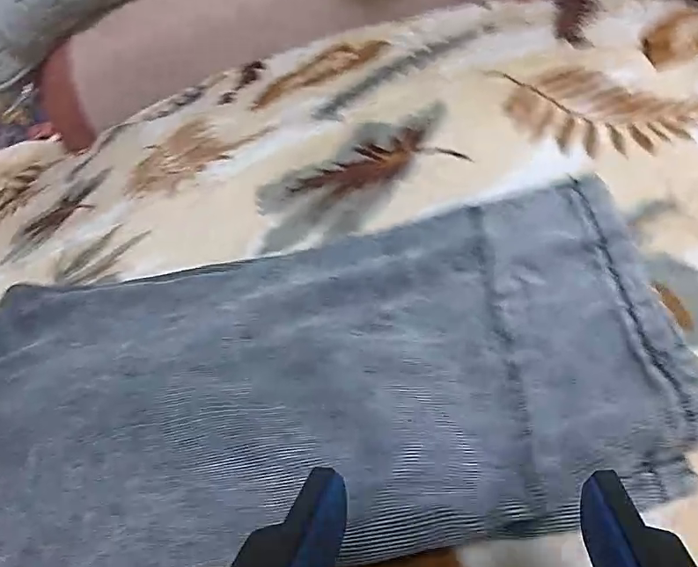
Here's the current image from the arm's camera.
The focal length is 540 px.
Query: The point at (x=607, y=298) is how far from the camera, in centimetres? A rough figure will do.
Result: 20 cm
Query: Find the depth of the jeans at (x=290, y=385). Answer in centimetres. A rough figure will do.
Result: 22 cm
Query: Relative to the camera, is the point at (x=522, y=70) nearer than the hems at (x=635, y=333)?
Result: no
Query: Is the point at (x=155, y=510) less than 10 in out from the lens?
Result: yes
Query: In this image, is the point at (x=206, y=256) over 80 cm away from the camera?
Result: no
